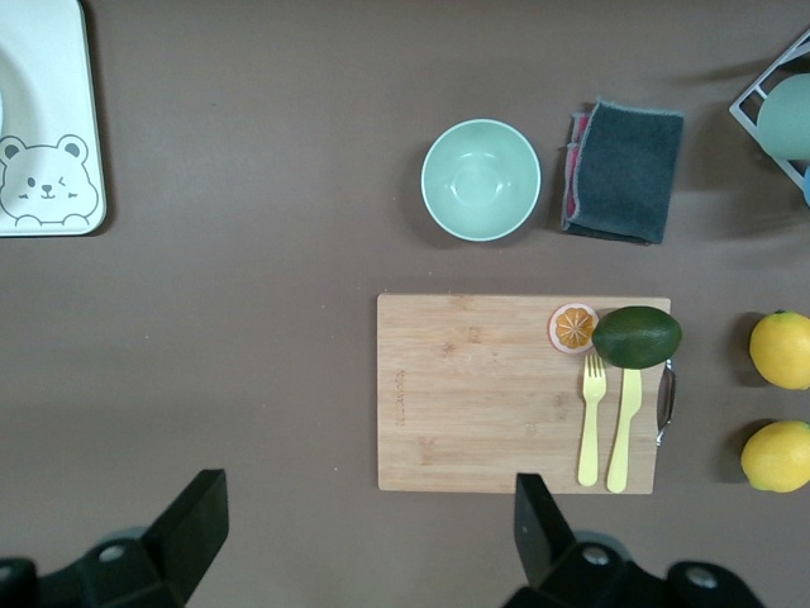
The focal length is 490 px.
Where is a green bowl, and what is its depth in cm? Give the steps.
Pixel: (482, 165)
Endpoints: (481, 119), (481, 240)
Apparent size = 240 - 119 = 121 px
True size ~ 12.1 cm
Distance from the camera = focal length * true size / apparent size = 490 * 12.1 / 121 = 49.0 cm
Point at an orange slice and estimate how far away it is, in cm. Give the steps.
Pixel: (572, 323)
Endpoints: (565, 352), (578, 303)
Apparent size = sqrt((578 - 565)**2 + (352 - 303)**2) = 51 px
True size ~ 5.7 cm
Distance from the camera = focal length * true size / apparent size = 490 * 5.7 / 51 = 54.8 cm
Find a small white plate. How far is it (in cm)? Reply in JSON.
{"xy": [52, 180], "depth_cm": 55.7}
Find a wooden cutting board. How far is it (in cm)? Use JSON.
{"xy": [482, 405], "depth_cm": 57.1}
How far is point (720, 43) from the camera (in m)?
0.515
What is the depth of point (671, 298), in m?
0.558
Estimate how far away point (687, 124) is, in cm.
52.9
